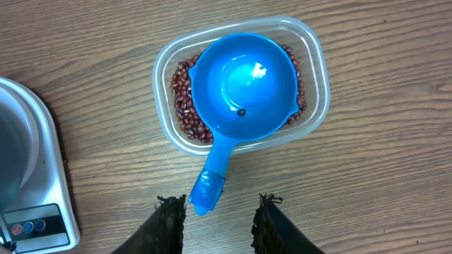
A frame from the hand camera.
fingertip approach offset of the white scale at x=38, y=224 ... 12.4 cm
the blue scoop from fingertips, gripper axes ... 1.7 cm to the right, then 2.6 cm up, then 14.7 cm forward
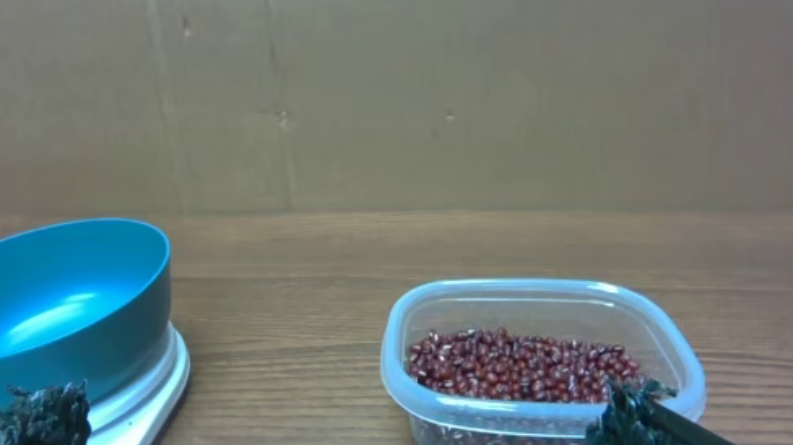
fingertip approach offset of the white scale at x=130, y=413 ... 17.5 cm
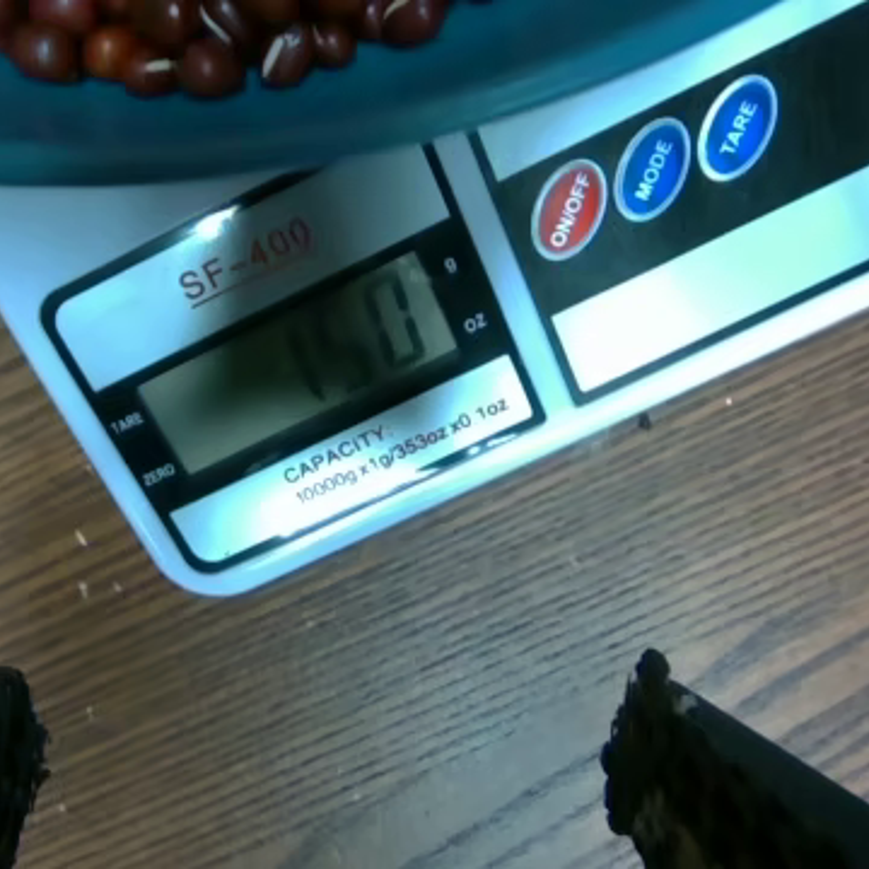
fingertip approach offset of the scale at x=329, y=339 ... 5.4 cm
